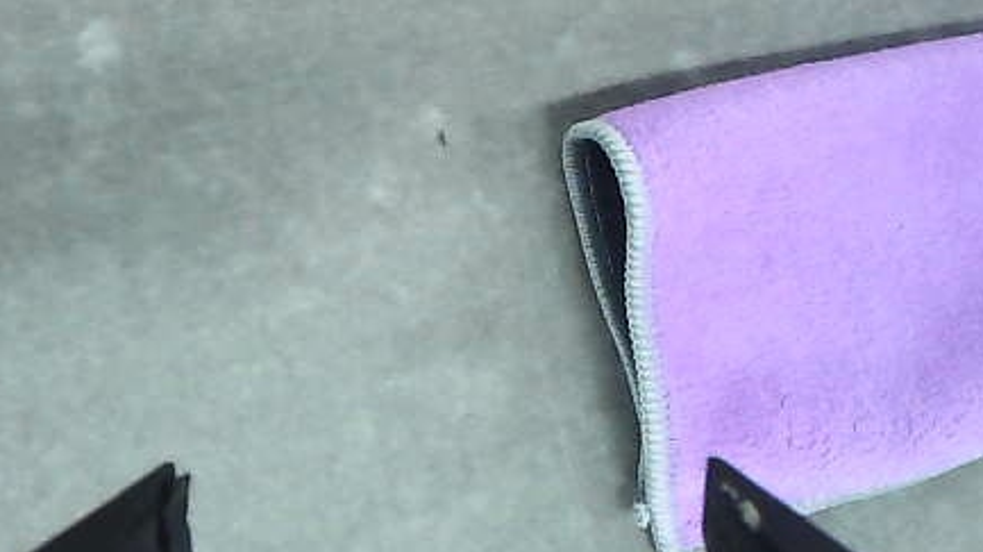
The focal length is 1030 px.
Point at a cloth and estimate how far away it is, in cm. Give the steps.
Position in the image: (866, 262)
Opposite edges: (845, 58), (934, 473)
Size in pixels = √((934 - 845)² + (473 - 58)²) = 424 px
Physical size ≈ 11.7 cm
Depth = focal length · physical size / size in pixels = 1030 · 11.7 / 424 = 28.4 cm
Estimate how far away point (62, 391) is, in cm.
22.4
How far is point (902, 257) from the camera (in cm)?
28.4
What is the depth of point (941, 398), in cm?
28.3
